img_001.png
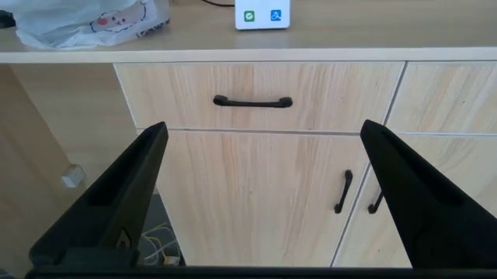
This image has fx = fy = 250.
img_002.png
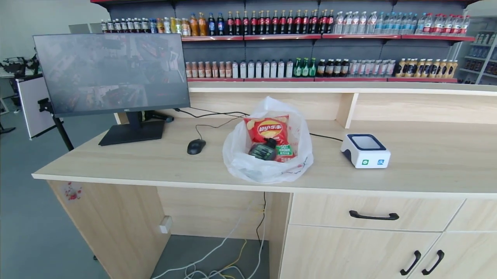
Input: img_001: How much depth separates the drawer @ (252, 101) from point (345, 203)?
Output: Point (345, 203) is 13.1 centimeters farther back.
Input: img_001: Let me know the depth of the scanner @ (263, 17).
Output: The depth is 40.3 centimeters.
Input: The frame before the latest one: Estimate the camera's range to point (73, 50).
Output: Point (73, 50) sits about 37.2 centimeters away.
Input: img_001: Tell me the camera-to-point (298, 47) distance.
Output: Maybe 34.8 centimeters.
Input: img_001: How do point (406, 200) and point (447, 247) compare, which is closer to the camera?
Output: Point (447, 247) is nearer the lens.
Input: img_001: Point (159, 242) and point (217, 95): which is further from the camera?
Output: Point (159, 242) is deeper.
